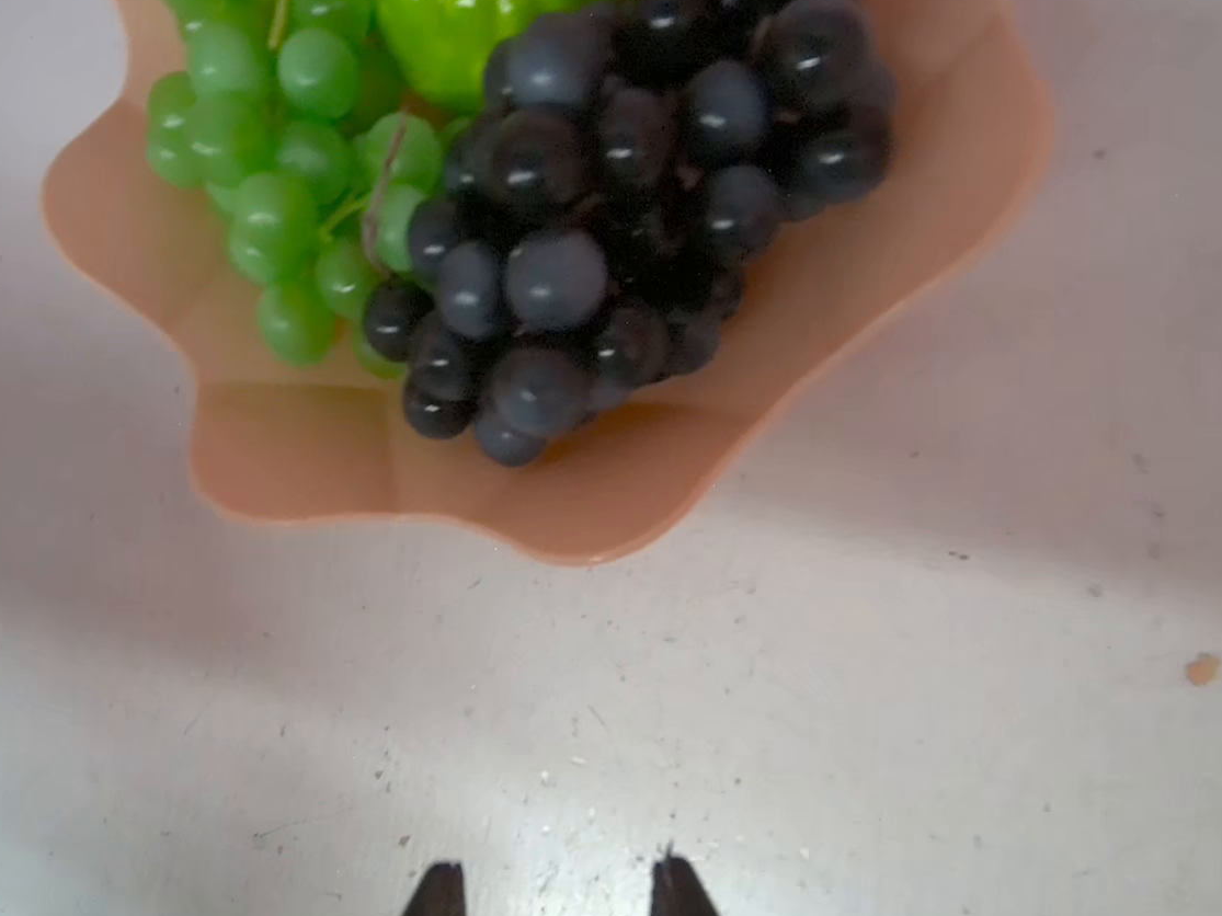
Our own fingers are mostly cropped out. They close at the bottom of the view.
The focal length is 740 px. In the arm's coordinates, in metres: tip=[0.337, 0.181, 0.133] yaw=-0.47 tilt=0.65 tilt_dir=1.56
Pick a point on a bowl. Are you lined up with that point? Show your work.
Bowl: at (303, 444)
Where the gripper would land if lowered vertically: (685, 715)
Error right in the picture ≈ -0.090 m
Error up in the picture ≈ 0.070 m
Picture right, in the arm's axes = (cos(yaw), sin(yaw)) = (cos(-0.47), sin(-0.47)) = (0.892, -0.453)
Picture up, in the arm's axes = (-sin(yaw), cos(yaw)) = (0.453, 0.892)
Move = error right × picture right + error up × picture up = -0.090 × (0.892, -0.453) + 0.070 × (0.453, 0.892) = (-0.049, 0.103) m
New position = tip + move = (0.337, 0.181) + (-0.049, 0.103) = (0.288, 0.284) m
Length of the move = √((-0.049)² + 0.103²) = 0.114 m
Lined up (within 0.02 m)? 0.114 ≥ 0.02, so no
